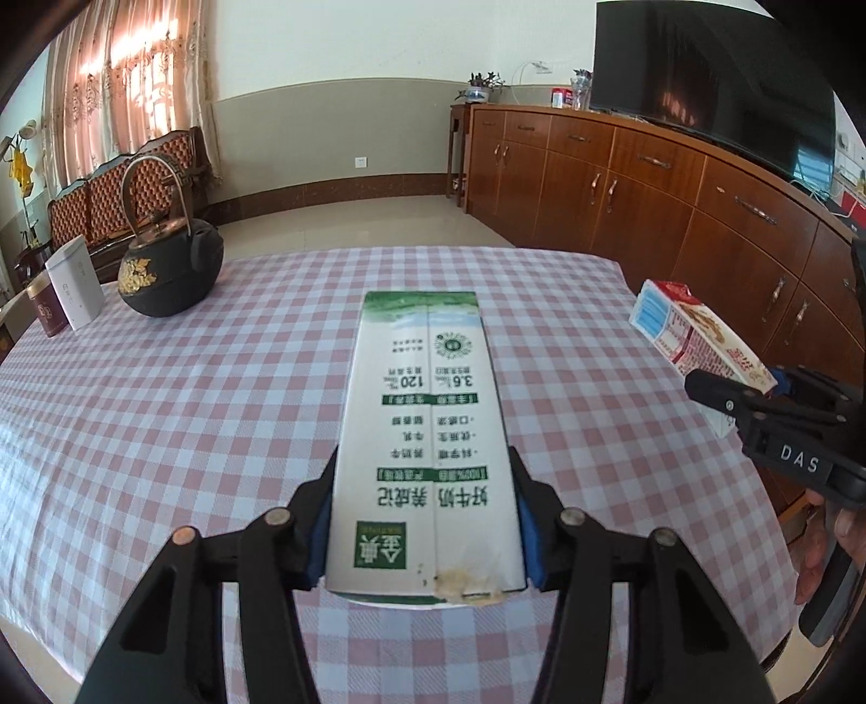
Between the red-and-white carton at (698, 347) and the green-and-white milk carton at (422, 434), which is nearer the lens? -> the green-and-white milk carton
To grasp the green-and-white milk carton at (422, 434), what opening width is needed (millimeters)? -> 52 mm
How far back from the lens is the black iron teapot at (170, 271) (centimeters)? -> 26.1 cm
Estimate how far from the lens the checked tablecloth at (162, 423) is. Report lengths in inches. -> 7.7 in
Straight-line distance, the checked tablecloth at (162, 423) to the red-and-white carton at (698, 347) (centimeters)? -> 37.0 cm
